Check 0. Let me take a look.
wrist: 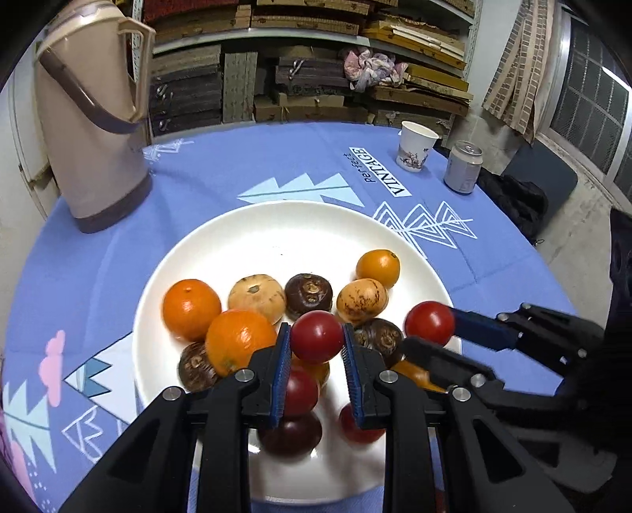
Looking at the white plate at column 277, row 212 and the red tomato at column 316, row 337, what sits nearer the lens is the red tomato.
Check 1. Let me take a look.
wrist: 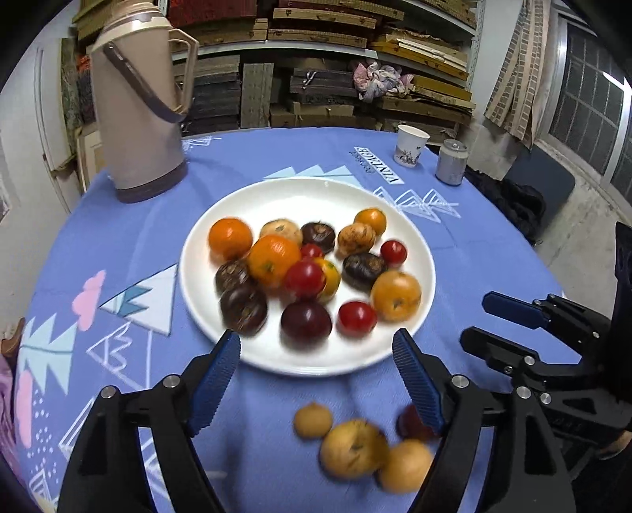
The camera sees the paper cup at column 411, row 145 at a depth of 17.5 inches.
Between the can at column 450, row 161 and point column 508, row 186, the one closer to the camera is the can at column 450, row 161.
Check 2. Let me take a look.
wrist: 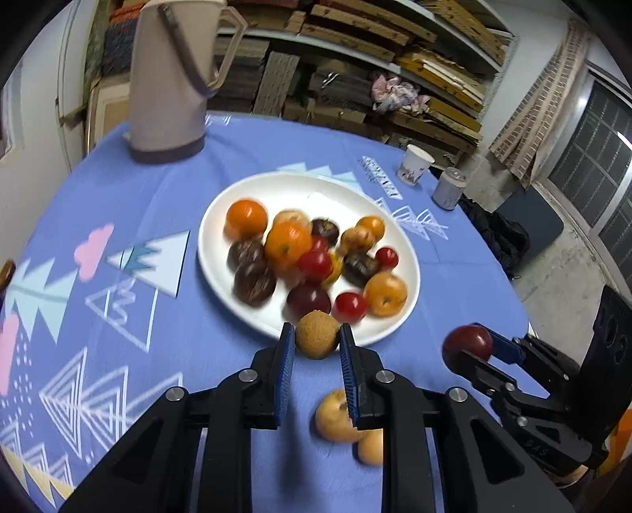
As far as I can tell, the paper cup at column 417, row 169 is 19.6 inches from the camera.
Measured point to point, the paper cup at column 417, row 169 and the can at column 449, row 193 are 3.7 inches apart.
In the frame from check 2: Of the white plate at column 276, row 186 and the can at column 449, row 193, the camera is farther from the can.
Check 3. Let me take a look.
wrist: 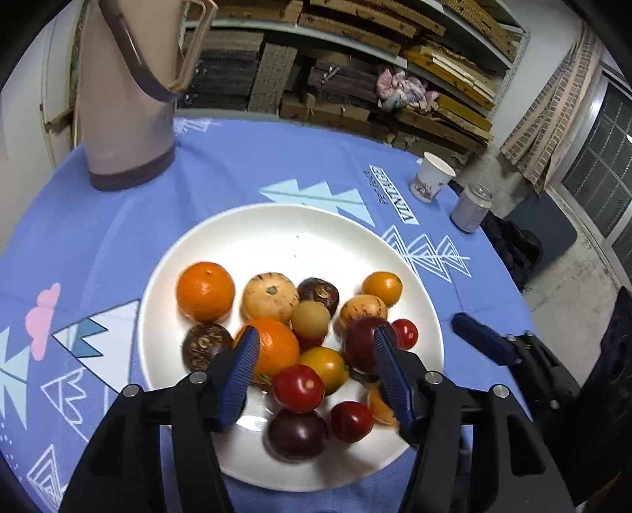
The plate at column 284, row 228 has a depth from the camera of 10.1 inches.
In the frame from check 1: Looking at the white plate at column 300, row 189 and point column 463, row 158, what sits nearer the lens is the white plate at column 300, row 189.
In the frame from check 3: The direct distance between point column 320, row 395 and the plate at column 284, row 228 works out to 7.0 inches.
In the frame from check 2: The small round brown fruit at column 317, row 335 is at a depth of 4.7 inches.
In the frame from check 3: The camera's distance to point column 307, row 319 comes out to 6.3 inches.
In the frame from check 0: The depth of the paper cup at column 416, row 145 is 14.6 inches.
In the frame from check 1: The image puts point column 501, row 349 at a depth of 4.2 inches.
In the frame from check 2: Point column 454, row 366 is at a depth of 5.5 inches.
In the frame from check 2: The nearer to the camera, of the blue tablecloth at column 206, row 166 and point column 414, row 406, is point column 414, row 406.
